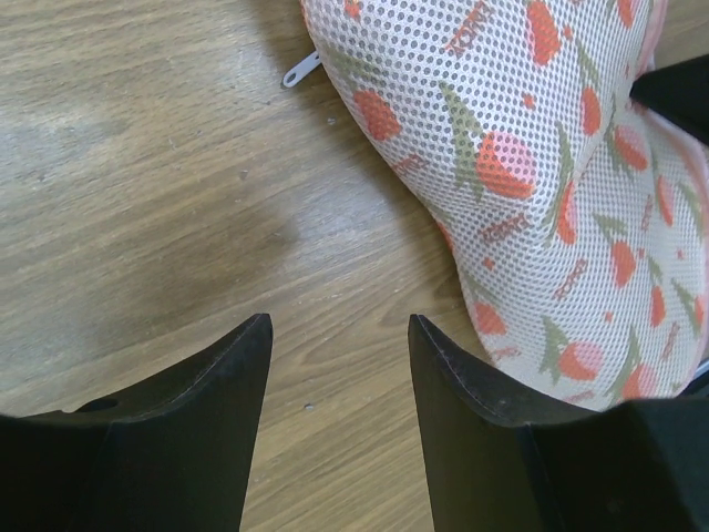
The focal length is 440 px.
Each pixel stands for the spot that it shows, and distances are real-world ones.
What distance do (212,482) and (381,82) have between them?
5.19 inches

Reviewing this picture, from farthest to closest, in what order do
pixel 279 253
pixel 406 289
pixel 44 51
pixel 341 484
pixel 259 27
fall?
pixel 341 484 > pixel 406 289 > pixel 279 253 > pixel 259 27 > pixel 44 51

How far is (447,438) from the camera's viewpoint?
0.089 metres

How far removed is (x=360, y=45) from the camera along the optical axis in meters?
0.145

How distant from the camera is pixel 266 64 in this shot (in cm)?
17.4

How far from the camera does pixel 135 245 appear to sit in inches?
6.82

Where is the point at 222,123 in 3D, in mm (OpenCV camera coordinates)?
(-54, -59, 173)

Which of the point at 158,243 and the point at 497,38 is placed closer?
the point at 497,38

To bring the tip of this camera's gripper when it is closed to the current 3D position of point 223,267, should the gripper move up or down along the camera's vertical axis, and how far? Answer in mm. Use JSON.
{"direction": "up", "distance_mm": 20}

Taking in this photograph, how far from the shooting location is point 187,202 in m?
0.177

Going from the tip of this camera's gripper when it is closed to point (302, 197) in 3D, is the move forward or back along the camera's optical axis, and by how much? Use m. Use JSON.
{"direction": "forward", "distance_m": 0.046}

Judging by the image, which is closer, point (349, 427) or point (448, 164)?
point (448, 164)

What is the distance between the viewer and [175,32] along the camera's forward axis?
0.520 ft

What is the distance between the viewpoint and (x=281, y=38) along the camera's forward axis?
0.569 feet

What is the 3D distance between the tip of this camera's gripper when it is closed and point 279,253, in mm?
63

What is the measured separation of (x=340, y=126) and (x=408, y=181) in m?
0.040

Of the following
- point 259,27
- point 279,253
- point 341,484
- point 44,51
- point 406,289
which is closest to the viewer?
point 44,51

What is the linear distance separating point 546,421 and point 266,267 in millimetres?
154

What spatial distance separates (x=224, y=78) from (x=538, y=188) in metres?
0.132

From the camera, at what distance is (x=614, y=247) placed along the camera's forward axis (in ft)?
0.703

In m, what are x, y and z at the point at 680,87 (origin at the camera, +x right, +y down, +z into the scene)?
(0.160, -0.091, 0.212)

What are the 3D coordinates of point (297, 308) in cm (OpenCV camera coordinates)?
(-2.9, 1.8, 21.0)

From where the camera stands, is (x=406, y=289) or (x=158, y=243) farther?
(x=406, y=289)

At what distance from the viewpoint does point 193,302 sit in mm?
189

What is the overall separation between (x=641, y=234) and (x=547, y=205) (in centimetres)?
8.4

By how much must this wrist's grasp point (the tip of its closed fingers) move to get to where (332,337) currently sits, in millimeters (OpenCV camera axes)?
(-6, 15, 74)

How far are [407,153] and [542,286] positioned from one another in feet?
0.299
